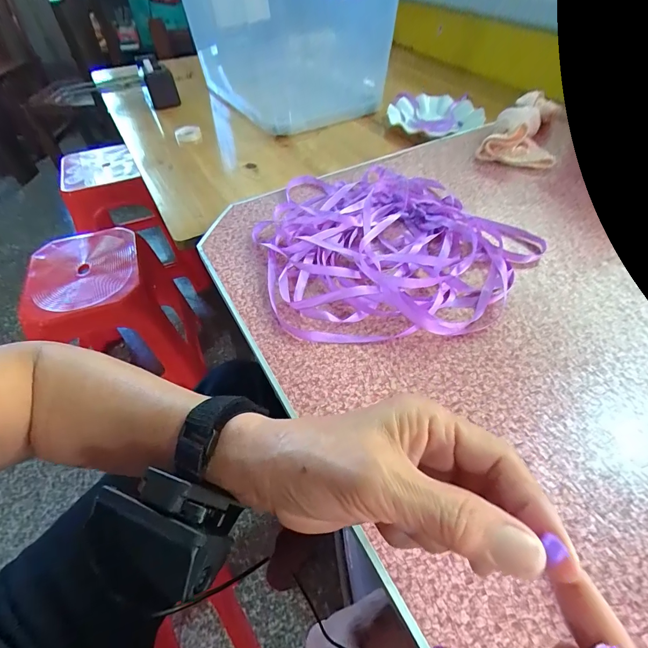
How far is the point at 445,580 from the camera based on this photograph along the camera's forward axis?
214mm

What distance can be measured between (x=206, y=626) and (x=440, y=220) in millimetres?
937

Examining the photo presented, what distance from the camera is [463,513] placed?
13.1cm

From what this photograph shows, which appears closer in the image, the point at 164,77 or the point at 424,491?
the point at 424,491

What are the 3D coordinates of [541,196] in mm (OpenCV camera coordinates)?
(295, -173, 477)

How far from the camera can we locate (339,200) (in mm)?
454

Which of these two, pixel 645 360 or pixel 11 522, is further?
pixel 11 522

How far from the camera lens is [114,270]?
84.0cm

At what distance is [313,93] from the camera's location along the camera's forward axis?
3.481 ft

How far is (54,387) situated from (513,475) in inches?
11.03

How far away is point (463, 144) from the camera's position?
1.874 ft

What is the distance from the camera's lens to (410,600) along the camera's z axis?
209mm

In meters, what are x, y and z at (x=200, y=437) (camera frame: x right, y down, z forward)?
(-0.065, 0.060, 0.187)

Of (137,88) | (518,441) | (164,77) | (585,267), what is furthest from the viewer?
(137,88)

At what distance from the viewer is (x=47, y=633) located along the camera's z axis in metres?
0.34

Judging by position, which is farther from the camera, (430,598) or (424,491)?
(430,598)

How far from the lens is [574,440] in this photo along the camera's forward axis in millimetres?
266

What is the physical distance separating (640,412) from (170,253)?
1.54 meters

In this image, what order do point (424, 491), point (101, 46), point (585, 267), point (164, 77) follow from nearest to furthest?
point (424, 491)
point (585, 267)
point (164, 77)
point (101, 46)

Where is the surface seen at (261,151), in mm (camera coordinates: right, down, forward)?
(-111, -308, 634)

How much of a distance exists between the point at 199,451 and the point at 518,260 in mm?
375

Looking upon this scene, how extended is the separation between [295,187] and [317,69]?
0.69m

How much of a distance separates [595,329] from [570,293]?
4.8 cm
